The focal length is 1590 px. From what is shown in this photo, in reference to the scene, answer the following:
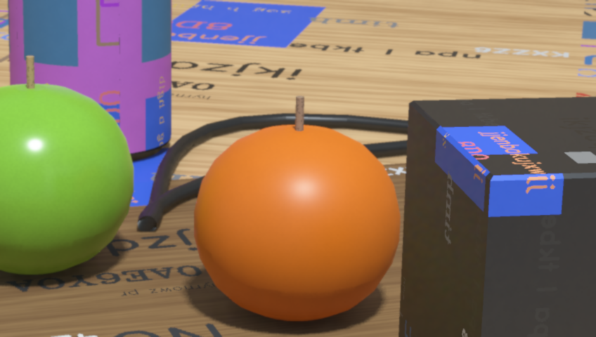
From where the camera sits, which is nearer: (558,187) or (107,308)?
(558,187)

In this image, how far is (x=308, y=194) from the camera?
450mm

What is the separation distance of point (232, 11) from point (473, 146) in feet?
2.18

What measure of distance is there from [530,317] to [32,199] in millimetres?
217

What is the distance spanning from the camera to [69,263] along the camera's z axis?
502 mm

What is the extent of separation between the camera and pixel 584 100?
1.166ft

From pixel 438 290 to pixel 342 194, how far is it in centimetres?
12.2

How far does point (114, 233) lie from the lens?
0.51 metres

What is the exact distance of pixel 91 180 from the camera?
489 millimetres

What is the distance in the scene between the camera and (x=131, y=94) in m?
0.63

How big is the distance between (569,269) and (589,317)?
0.01 metres

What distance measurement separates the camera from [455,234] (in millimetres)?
319

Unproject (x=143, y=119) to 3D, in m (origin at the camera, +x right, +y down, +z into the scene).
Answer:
(-0.062, -0.020, 0.638)

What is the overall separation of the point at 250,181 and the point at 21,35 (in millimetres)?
207

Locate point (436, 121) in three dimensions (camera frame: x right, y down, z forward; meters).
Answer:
(0.029, -0.010, 0.334)

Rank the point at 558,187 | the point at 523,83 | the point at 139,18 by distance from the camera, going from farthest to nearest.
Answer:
the point at 523,83 > the point at 139,18 > the point at 558,187

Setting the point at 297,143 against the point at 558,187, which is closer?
the point at 558,187

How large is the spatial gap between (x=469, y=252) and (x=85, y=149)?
0.674ft

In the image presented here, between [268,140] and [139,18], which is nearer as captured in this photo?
[268,140]

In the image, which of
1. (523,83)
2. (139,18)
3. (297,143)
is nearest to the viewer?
(297,143)

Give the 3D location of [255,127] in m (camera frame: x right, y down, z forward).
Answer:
(-0.019, -0.018, 0.695)

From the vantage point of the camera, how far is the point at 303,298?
45.7 cm

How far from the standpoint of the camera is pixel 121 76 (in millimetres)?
626
